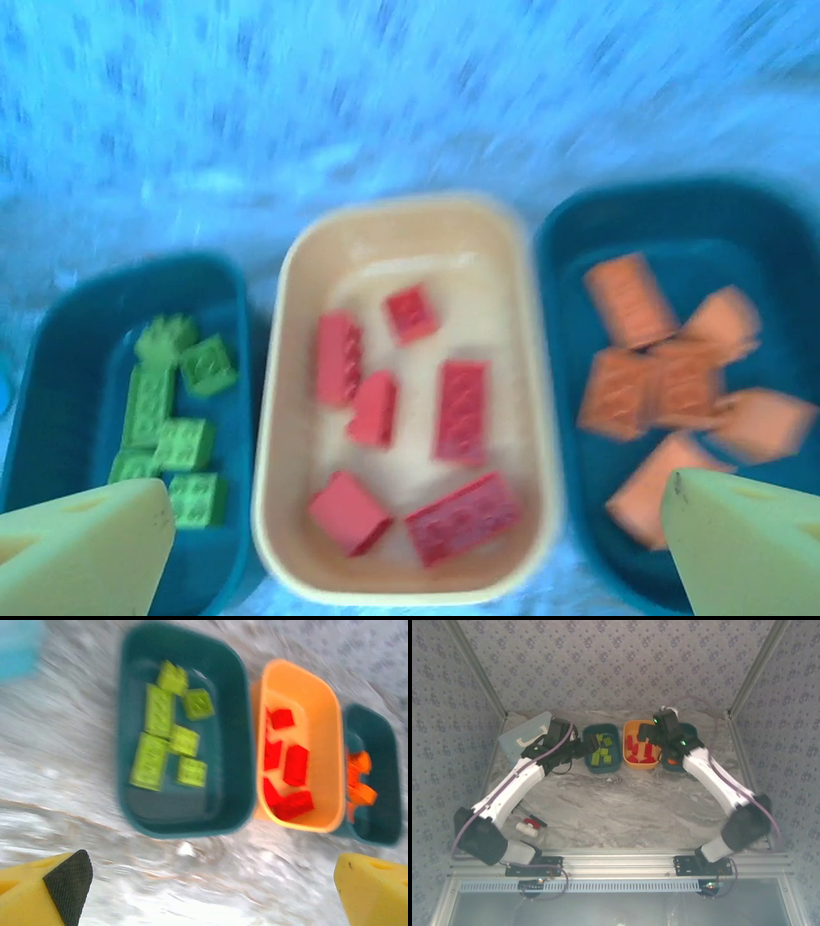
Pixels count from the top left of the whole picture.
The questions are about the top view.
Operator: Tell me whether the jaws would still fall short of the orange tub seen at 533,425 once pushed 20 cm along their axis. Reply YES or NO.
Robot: NO
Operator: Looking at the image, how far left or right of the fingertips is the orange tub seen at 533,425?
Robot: right by 6.5 cm
